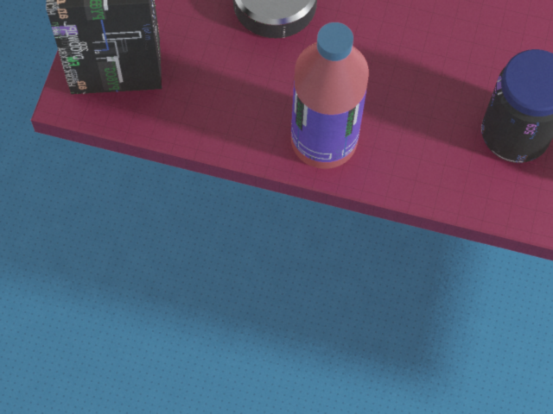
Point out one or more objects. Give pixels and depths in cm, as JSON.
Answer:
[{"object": "box", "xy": [107, 44], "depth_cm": 116.4}, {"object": "jar", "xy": [521, 108], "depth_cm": 113.0}]

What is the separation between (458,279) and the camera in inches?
73.74

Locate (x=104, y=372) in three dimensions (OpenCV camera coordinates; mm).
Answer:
(-245, 236, 1812)

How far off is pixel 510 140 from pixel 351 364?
0.710 m

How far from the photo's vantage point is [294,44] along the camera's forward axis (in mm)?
1273

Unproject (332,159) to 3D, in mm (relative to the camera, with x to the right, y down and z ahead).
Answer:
(53, -45, 1204)

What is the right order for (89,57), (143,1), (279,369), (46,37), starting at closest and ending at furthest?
1. (143,1)
2. (89,57)
3. (279,369)
4. (46,37)

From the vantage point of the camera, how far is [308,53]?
1.092 meters

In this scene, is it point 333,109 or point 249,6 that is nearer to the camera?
point 333,109

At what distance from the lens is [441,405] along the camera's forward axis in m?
1.799

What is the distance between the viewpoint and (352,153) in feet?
4.012

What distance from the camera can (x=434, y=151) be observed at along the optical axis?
4.033 ft

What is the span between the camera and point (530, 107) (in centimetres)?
112.4

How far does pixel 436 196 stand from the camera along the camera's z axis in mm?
1211

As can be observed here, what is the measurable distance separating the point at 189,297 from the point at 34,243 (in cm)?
24.7

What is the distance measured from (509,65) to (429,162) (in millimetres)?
135

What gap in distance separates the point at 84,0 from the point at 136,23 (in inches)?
2.13

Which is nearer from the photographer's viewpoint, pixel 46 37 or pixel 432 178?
pixel 432 178
